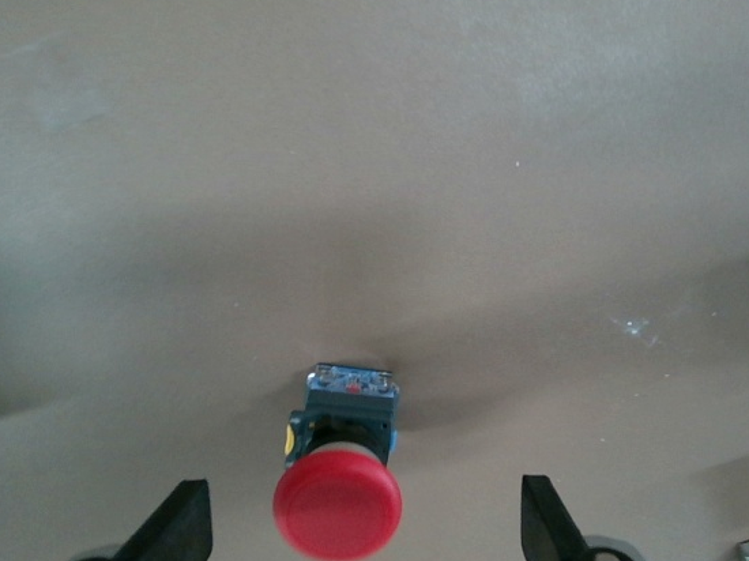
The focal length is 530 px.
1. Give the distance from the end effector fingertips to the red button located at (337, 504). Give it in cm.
about 1.3 centimeters
